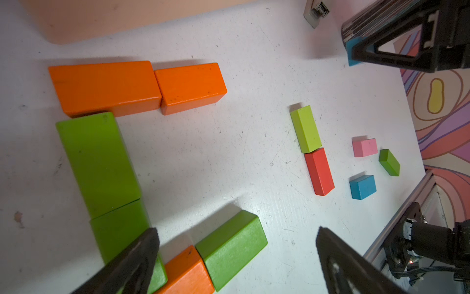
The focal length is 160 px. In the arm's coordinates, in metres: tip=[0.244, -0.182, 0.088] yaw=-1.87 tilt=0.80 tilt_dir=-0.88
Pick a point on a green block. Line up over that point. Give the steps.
Green block: pixel (231, 246)
Spot straight below the gripper: (197, 213)
Gap right in the picture: about 0.023 m
Gap up in the picture: about -0.023 m
Picture right, in the arm's axes = (cos(yaw), sin(yaw)) = (cos(-1.87), sin(-1.87)) = (-0.295, -0.956)
Picture up, in the arm's axes = (-sin(yaw), cos(yaw)) = (0.956, -0.295)
Move = gap right * picture right + gap up * picture up = 0.023 * (-0.295, -0.956) + (-0.023) * (0.956, -0.295) = (-0.029, -0.015) m
Target = tip + move = (0.244, -0.182) + (-0.029, -0.015) = (0.215, -0.197) m
Distance to move = sqrt((-0.029)^2 + (-0.015)^2) = 0.033 m
Lined up to begin with (within 0.02 m)? 0.033 >= 0.02, so no
